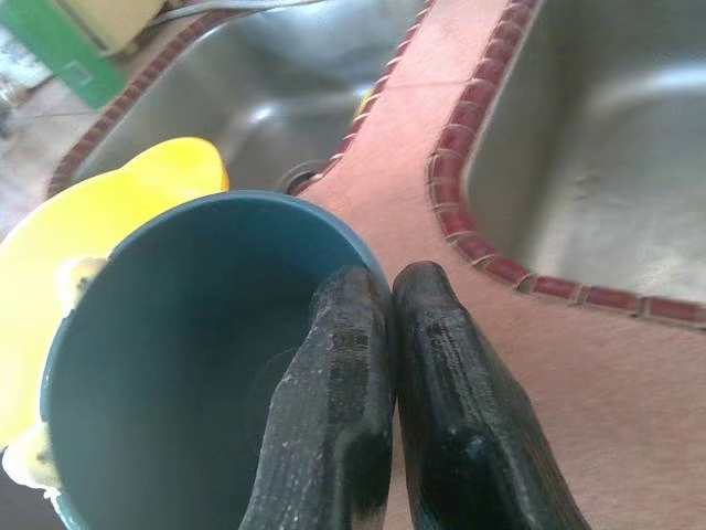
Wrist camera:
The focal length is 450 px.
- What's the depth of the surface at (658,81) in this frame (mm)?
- ~395 millimeters
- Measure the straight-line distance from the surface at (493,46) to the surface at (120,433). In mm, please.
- ~300 millimeters
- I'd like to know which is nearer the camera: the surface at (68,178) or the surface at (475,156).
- the surface at (475,156)
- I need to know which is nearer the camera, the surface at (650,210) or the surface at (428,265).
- the surface at (428,265)
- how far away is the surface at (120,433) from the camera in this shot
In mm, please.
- ~115 millimeters
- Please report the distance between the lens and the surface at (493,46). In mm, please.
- ~294 millimeters
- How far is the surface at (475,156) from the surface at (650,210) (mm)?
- ~194 millimeters
